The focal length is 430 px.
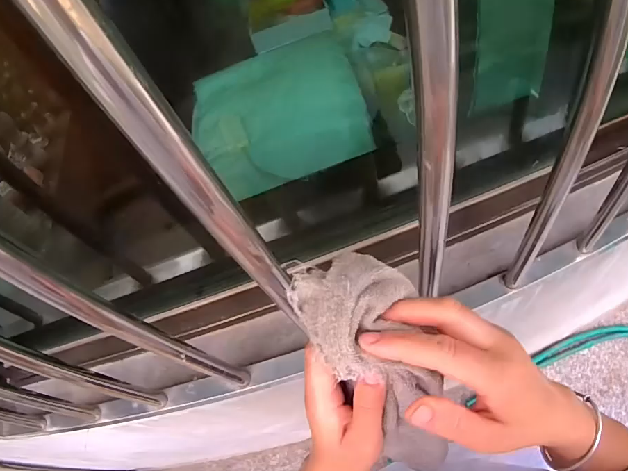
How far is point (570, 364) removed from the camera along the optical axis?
1.311 m

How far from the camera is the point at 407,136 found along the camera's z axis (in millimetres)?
1036

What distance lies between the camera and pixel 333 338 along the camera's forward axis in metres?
0.242

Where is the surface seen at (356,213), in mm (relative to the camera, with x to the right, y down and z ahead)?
(64, -33, 640)

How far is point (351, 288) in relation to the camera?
0.811 feet

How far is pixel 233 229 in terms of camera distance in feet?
0.730

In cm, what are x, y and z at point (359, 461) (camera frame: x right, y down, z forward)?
(3.5, 15.9, 27.3)

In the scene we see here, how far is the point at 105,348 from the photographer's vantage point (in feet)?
1.982

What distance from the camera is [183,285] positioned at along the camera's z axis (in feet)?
2.135

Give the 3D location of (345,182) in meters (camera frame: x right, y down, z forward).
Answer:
(0.047, -0.078, 0.634)

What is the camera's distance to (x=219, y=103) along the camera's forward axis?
1158 mm

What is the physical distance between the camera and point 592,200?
58.3cm
